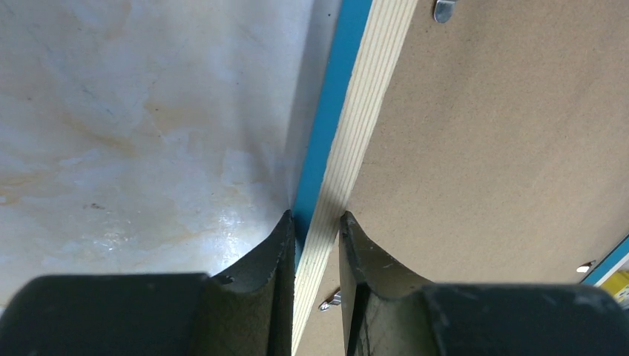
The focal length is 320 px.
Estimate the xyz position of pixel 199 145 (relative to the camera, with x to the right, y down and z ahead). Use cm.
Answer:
(-4.5, -1.2, 11.8)

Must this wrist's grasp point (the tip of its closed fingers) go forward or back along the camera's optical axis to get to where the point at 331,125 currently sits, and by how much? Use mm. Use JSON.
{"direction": "back", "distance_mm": 29}

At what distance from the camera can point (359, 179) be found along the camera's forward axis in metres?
0.146

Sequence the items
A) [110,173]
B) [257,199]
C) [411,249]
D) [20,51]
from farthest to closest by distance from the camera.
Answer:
[411,249], [257,199], [110,173], [20,51]

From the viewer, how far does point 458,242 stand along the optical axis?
0.686 feet

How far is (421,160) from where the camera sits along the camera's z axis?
6.06 inches

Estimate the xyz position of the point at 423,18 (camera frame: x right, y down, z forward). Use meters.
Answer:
(0.037, -0.057, 0.114)

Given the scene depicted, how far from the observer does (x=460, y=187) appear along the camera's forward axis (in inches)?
6.96

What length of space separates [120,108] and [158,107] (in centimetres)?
1.1

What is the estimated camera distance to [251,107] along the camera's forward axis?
0.383 ft

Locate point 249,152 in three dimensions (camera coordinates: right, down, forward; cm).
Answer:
(-2.8, -1.0, 12.7)

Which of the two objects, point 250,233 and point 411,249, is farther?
point 411,249

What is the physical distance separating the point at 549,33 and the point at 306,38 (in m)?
0.110

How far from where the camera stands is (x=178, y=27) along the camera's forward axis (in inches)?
3.74

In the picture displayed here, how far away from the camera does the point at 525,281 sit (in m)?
0.034

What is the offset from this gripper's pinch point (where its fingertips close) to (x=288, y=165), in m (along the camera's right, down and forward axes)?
(-0.013, -0.024, -0.013)

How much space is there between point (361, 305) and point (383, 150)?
0.079m

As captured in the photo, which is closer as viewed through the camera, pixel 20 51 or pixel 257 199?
pixel 20 51

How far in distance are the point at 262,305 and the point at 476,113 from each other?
0.135 metres

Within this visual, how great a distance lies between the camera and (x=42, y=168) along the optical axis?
0.345 feet

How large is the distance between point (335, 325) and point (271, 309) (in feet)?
0.524

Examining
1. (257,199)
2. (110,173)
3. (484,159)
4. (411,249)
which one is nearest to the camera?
(110,173)

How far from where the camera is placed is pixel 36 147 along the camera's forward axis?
0.332 feet

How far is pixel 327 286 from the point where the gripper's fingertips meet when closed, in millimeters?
57

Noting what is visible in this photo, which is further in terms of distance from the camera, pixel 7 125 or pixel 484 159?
pixel 484 159

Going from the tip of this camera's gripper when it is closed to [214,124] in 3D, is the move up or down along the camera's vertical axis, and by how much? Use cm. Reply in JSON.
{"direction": "up", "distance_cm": 3.8}
